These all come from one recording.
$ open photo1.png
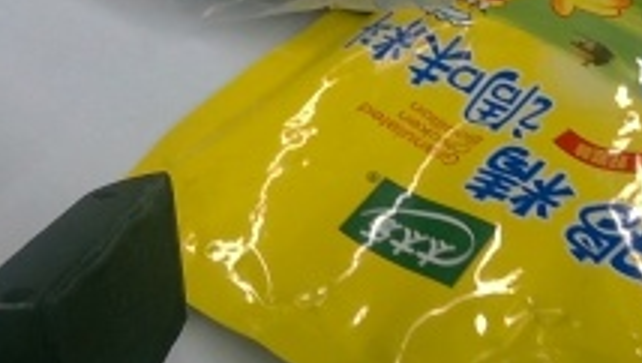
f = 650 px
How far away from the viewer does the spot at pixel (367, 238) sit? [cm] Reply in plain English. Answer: 15.0 cm or so.
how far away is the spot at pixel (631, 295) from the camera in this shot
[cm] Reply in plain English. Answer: Approximately 13.6 cm.
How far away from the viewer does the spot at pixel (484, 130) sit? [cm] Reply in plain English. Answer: Maybe 16.6 cm.
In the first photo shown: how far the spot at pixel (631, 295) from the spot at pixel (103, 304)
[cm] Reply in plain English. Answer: Just about 11.0 cm.
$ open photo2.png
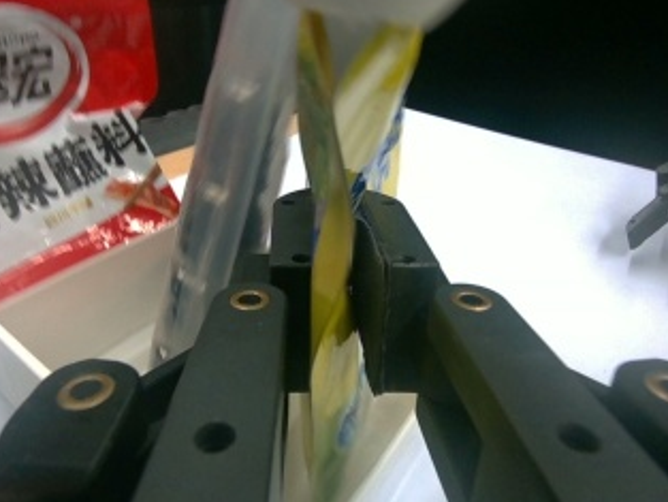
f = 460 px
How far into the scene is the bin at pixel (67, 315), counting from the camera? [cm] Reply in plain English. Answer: Maybe 22.4 cm.
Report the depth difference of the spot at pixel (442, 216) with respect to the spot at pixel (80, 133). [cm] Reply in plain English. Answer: The spot at pixel (442, 216) sits 18.5 cm further back.
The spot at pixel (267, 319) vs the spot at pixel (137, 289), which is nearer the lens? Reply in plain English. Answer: The closer one is the spot at pixel (267, 319).
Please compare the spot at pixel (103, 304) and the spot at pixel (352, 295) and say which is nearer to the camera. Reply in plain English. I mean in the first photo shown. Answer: I'd say the spot at pixel (103, 304).
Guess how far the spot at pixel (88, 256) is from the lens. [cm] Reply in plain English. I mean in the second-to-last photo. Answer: 7.9 cm.
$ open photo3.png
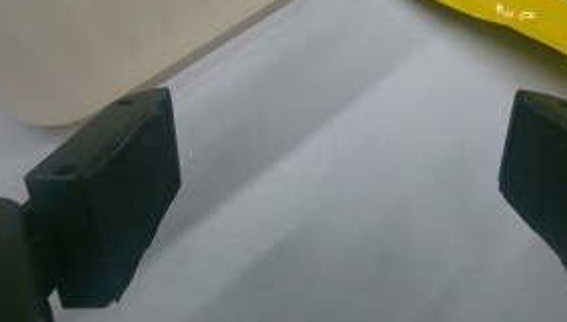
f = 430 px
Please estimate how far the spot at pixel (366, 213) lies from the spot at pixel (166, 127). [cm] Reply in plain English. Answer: Around 6.3 cm, point to point.
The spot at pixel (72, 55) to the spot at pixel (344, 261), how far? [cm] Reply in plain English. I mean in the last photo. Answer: I'd say 9.9 cm.
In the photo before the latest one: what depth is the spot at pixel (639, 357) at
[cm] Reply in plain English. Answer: Around 29.3 cm.
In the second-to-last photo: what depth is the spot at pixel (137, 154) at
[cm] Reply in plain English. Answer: 25.1 cm.
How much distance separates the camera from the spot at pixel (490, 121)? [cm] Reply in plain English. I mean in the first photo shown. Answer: 16.8 cm, roughly.
